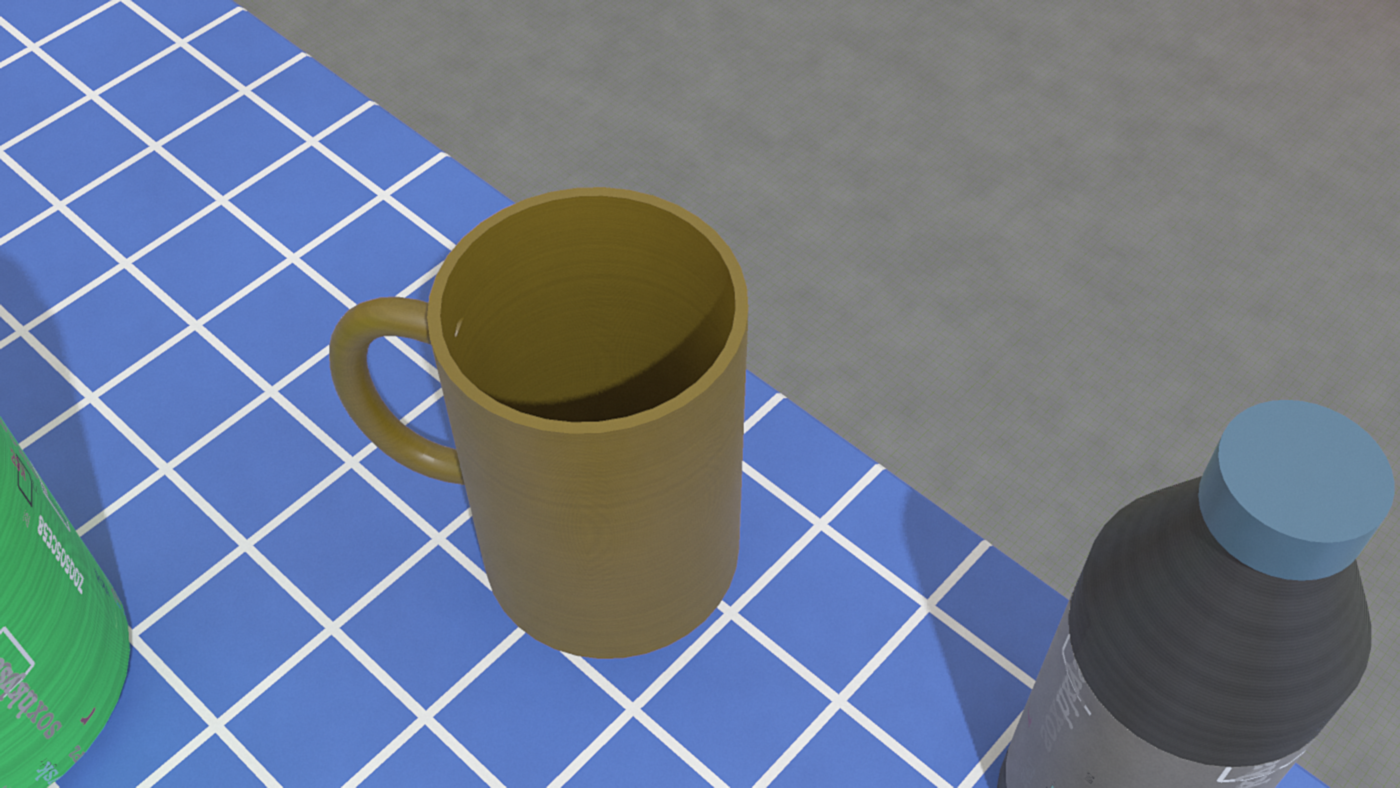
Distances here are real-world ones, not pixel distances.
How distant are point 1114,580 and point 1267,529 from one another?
0.04 metres

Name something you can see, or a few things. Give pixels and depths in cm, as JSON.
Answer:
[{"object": "bottle", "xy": [1214, 617], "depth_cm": 27.2}]

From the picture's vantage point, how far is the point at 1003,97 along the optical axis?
6.260ft

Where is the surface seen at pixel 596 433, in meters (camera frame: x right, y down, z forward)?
(-0.023, 0.009, 0.324)

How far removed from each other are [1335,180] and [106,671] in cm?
174.3

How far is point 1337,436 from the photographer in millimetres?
262

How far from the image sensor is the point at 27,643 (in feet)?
1.15

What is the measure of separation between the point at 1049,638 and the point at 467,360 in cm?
18.1

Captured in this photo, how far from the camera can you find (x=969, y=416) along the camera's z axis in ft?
5.27

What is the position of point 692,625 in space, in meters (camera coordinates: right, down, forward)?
(-0.002, 0.065, 0.415)

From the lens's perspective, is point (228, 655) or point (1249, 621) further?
point (228, 655)

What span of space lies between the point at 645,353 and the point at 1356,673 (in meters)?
0.20

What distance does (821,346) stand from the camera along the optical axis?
166.4 centimetres

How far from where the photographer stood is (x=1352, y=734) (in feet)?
4.55

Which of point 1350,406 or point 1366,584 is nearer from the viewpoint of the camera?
point 1366,584

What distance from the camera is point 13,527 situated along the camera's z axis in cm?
33.8

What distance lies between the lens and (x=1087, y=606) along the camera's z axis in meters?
0.30

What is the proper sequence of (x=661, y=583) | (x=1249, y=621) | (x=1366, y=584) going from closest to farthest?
(x=1249, y=621) < (x=661, y=583) < (x=1366, y=584)
